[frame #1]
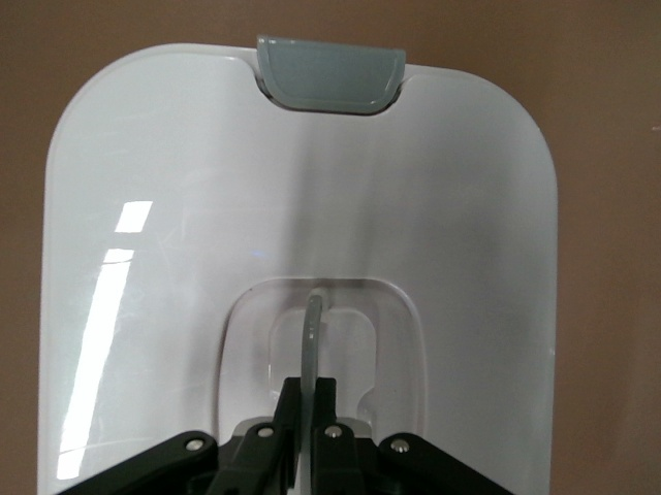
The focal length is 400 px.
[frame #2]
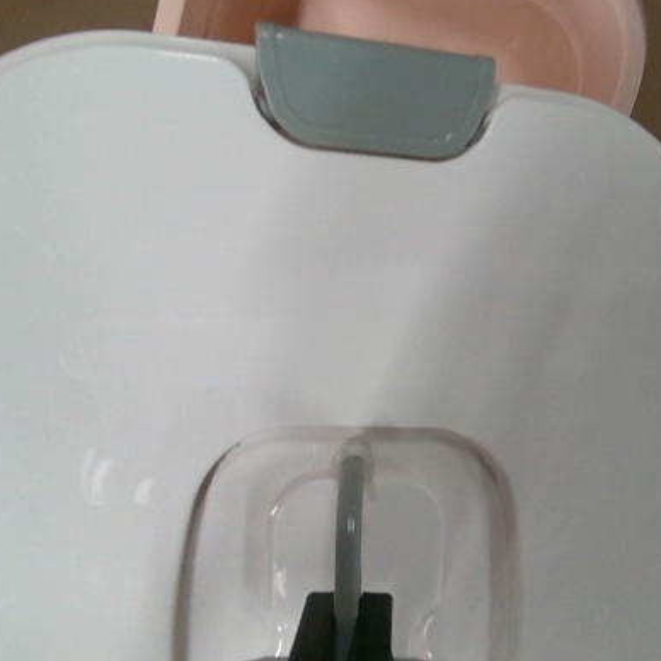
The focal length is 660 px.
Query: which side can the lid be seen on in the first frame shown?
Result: right
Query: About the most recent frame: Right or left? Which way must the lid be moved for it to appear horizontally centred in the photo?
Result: right
